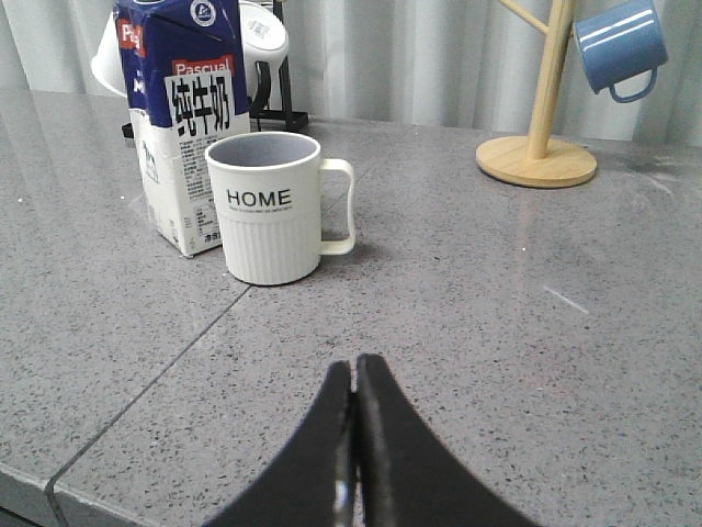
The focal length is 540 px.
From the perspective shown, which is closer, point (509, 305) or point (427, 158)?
point (509, 305)

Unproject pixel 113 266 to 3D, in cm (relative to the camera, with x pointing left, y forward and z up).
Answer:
(19.0, 44.1, -1.2)

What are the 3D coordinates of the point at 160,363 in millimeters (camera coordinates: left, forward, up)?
(116, 336, -70)

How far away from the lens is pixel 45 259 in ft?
1.489

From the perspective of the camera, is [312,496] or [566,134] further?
[566,134]

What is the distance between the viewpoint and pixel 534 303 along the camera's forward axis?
0.383m

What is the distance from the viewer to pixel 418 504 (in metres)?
0.064

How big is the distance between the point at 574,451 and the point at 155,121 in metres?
0.339

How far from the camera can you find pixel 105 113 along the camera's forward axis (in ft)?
2.766

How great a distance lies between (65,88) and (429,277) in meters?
0.889

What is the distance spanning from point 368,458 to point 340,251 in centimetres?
34.4

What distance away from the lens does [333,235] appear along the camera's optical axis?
48.0 centimetres

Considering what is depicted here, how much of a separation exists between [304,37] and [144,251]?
47.2 centimetres

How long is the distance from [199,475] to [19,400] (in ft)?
0.417

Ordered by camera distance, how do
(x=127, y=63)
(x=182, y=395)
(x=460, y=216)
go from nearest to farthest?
(x=182, y=395) → (x=127, y=63) → (x=460, y=216)

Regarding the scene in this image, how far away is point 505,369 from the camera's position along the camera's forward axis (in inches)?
12.79

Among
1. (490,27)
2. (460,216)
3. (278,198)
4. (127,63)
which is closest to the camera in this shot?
(278,198)

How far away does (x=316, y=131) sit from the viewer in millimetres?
750

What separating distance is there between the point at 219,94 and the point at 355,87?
415mm

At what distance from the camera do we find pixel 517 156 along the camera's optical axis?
1.982 ft

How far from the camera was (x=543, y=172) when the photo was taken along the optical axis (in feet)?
1.847

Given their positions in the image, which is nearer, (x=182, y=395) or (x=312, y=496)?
(x=312, y=496)

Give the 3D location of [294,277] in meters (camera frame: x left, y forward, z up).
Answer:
(0.040, 0.410, -0.020)
